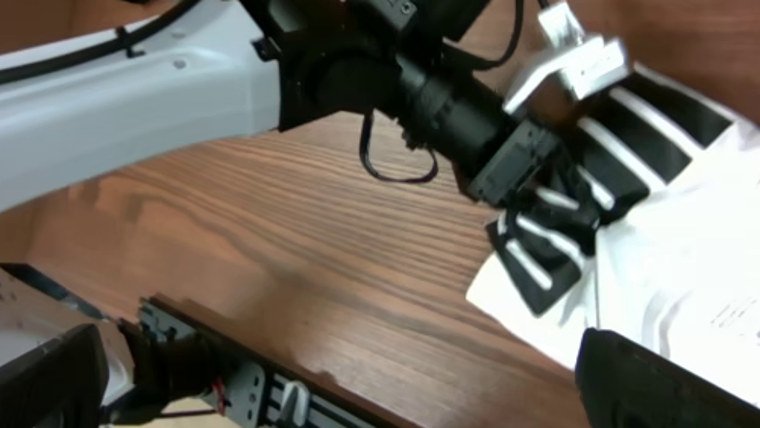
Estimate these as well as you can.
- the cloth near 701,257 forward offset from fingertips along the tool axis: 7.7 in
- the cloth near 701,257 left-right relation to gripper: Right
